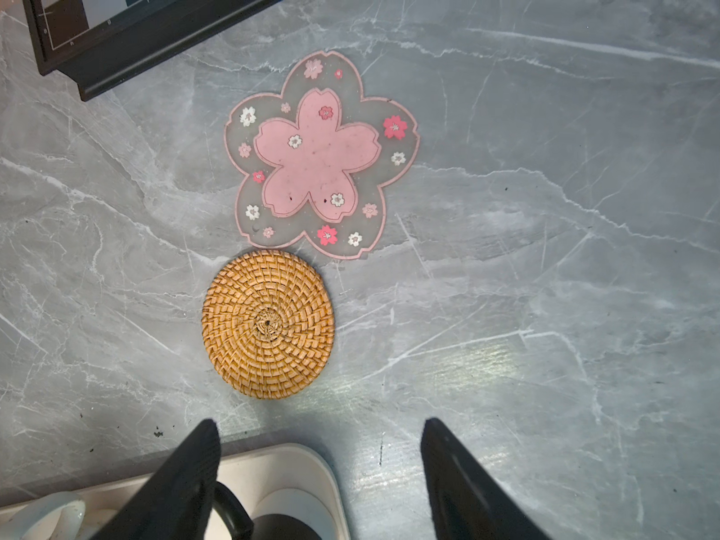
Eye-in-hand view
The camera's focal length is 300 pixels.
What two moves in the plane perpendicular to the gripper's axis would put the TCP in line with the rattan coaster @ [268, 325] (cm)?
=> 3.7 centimeters left, then 6.1 centimeters down
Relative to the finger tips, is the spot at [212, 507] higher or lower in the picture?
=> Lower
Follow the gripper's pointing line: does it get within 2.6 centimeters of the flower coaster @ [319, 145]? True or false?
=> False
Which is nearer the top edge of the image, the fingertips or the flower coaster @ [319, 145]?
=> The flower coaster @ [319, 145]
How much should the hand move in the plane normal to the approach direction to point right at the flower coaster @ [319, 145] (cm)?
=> 0.3 centimeters right, then 5.7 centimeters up
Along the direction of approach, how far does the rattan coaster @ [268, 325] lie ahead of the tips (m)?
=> 0.130 meters
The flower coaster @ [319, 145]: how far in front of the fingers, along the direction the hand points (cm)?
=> 19.1 centimeters
